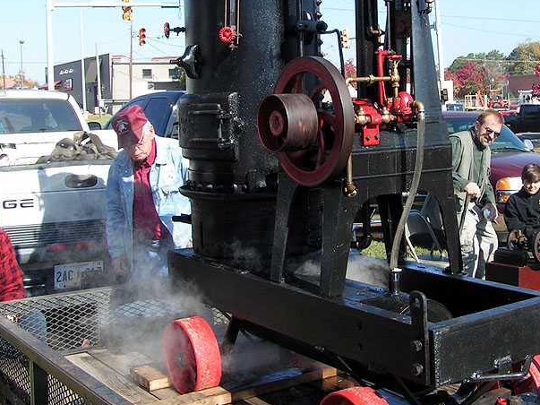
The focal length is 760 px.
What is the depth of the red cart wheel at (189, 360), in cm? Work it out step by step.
Endpoints: (191, 316), (191, 392)
True size ≈ 34.7 cm
Apparent size = 392 - 316 = 76 px
Depth = focal length × true size / apparent size = 760 × 34.7 / 76 = 347.0 cm
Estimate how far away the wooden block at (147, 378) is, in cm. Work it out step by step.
Endpoints: (132, 367), (166, 388)
True size ≈ 19.2 cm
Apparent size = √((166 - 132)² + (388 - 367)²) = 40 px
Depth = focal length × true size / apparent size = 760 × 19.2 / 40 = 364.8 cm
